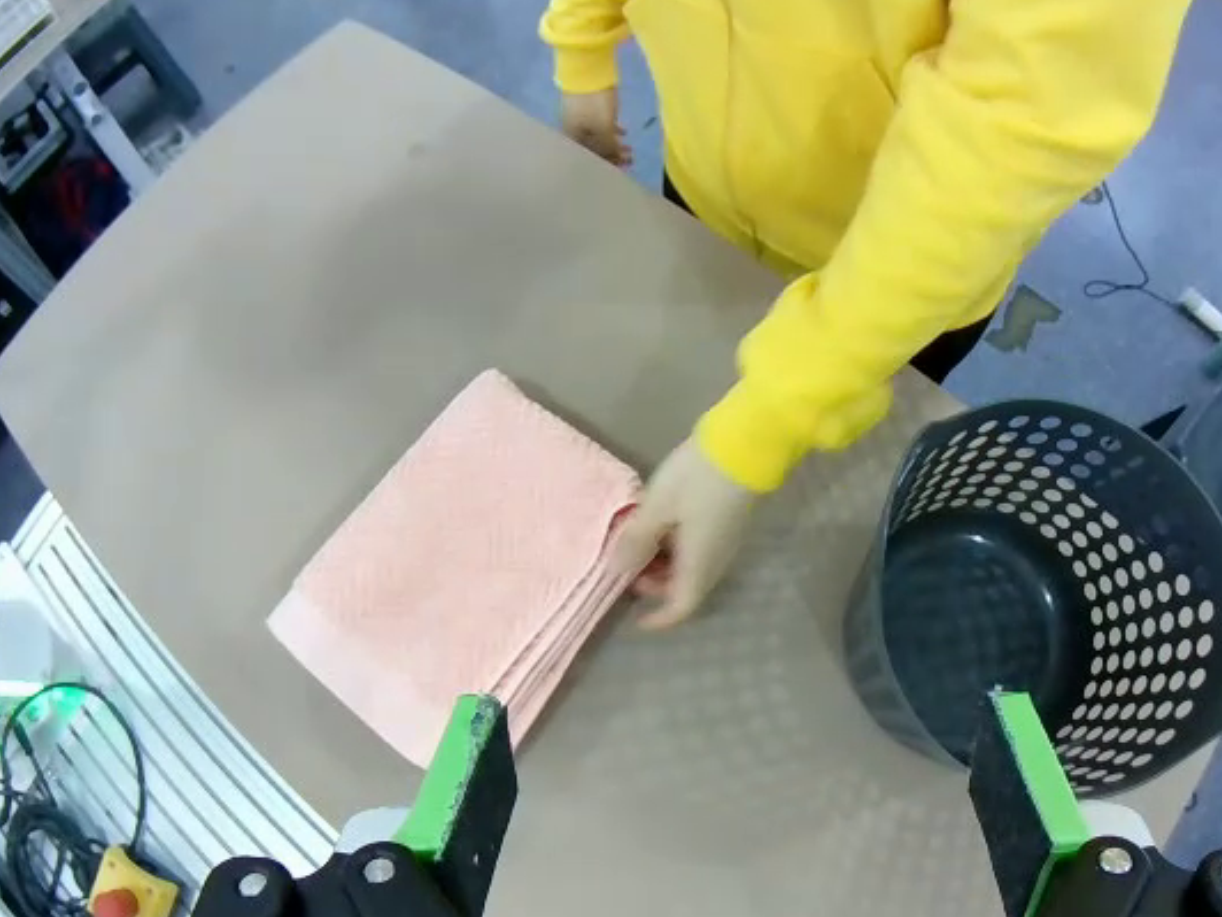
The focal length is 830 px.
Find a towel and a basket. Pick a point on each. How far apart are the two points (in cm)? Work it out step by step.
Towel: at (462, 582), depth ~ 57.4 cm
Basket: at (1055, 564), depth ~ 62.7 cm
Difference across the image ~ 45.1 cm
Depth difference = 62.7 - 57.4 = 5.3 cm
Straight-line distance = sqrt(difference across the image**2 + depth difference**2) = sqrt(45.1**2 + 5.3**2) = 45.4 cm
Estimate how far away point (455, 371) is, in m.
0.68
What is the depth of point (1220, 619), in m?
0.46
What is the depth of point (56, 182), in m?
1.52
